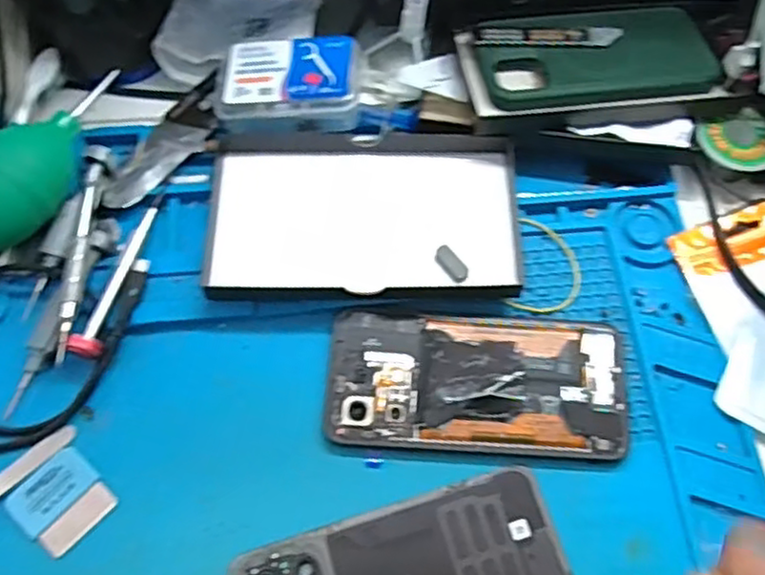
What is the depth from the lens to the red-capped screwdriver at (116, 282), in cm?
37.6
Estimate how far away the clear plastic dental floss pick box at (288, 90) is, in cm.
41.7
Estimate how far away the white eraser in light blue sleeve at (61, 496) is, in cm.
33.5
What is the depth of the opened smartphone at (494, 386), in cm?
36.7
